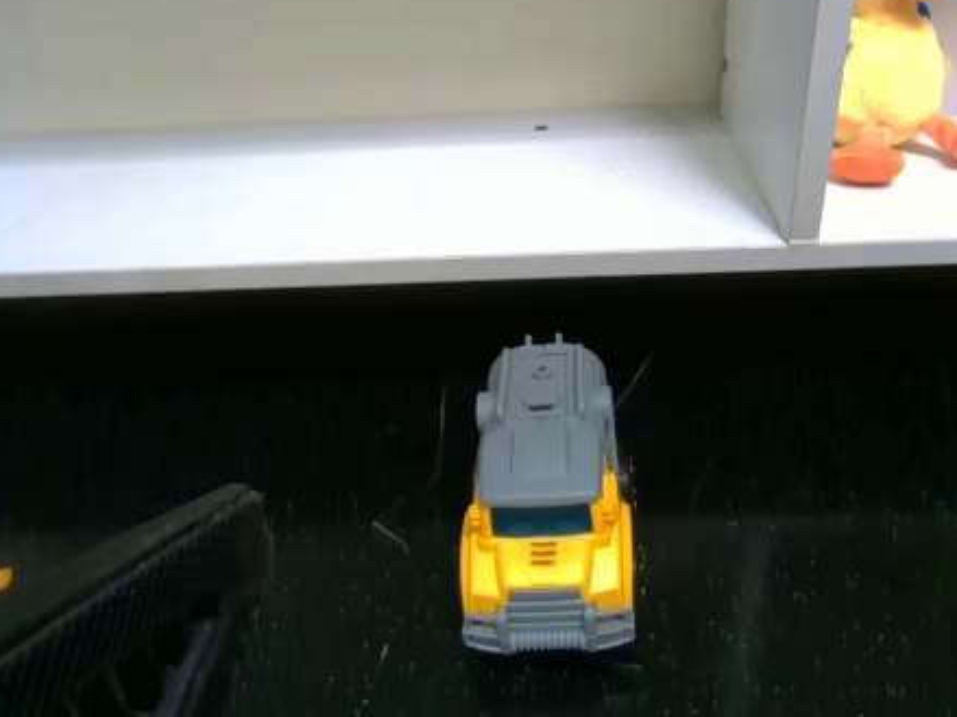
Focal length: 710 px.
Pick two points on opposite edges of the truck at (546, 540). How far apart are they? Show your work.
Real span ≈ 11.1 cm
Edge pixels: (541, 345), (549, 650)
Span in the image = √((549 − 541)² + (650 − 345)²) = 305 px
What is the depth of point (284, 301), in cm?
46.1
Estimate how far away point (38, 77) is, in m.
0.46
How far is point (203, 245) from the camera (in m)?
0.32
